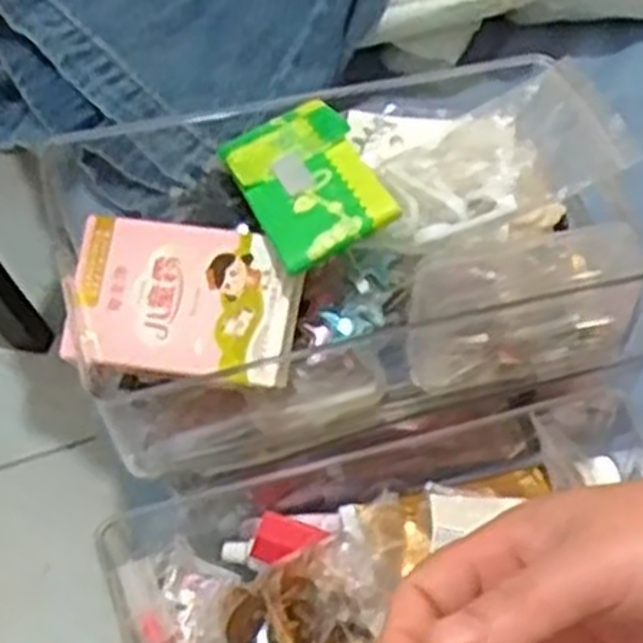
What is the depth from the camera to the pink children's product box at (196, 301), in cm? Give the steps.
Edges: (67, 289), (297, 311)
Physical span parallel to the image plane ≈ 10.1 cm
Apparent span = √((297 - 67)² + (311 - 289)²) = 231 px
Focal length ≈ 1020 px
Depth = focal length × physical span / apparent span = 1020 × 10.1 / 231 = 44.6 cm
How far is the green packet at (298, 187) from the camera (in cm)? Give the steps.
Edges: (272, 119), (346, 248)
Physical span parallel to the image plane ≈ 6.5 cm
Apparent span = √((346 - 272)² + (248 - 119)²) = 149 px
Depth = focal length × physical span / apparent span = 1020 × 6.5 / 149 = 44.5 cm
